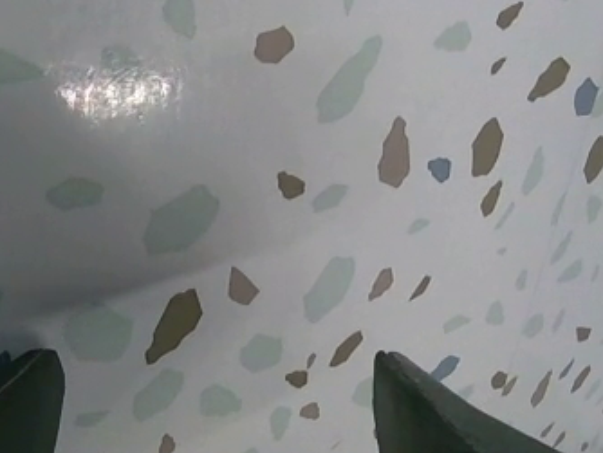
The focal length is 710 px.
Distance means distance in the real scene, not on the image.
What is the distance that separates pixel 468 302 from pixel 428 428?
0.495ft

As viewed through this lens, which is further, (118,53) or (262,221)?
(262,221)

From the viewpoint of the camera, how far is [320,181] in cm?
17.7

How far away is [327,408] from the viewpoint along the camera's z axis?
8.78 inches

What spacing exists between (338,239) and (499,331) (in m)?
0.115

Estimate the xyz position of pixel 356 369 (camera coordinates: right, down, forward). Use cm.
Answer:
(1.7, 4.5, 22.4)

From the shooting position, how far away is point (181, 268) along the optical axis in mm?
160

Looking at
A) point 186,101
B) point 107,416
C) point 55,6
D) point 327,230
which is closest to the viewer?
point 55,6

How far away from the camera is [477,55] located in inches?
7.68

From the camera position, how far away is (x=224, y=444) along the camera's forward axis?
7.78 inches

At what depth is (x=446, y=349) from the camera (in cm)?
25.5

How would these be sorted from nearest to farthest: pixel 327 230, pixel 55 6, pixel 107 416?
pixel 55 6
pixel 107 416
pixel 327 230

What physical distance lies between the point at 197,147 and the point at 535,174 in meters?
0.137

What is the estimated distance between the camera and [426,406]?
109mm

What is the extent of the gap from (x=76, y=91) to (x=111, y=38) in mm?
11

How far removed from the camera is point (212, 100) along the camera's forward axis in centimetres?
14.6

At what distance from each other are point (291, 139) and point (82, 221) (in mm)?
53

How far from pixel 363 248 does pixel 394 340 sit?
0.046m

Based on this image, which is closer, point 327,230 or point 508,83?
point 327,230

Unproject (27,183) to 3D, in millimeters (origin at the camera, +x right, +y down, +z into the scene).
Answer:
(-51, -8, 127)

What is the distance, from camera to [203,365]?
17.8 cm

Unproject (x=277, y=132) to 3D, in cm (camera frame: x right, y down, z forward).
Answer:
(-0.6, -2.1, 16.1)
